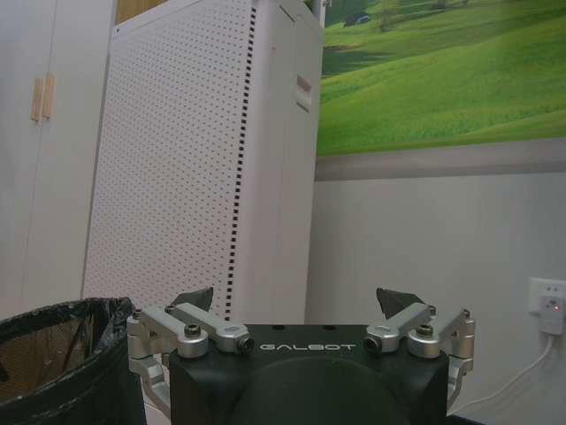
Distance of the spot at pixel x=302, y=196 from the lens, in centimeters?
Roughly 85.3 centimeters
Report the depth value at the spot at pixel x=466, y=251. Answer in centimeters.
Roughly 91.1 centimeters
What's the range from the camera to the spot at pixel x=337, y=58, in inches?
Roughly 46.3 inches
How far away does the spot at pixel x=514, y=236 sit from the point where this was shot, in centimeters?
Roughly 85.5 centimeters
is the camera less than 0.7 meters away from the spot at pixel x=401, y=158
Nope
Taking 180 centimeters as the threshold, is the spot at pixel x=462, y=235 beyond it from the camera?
Nope
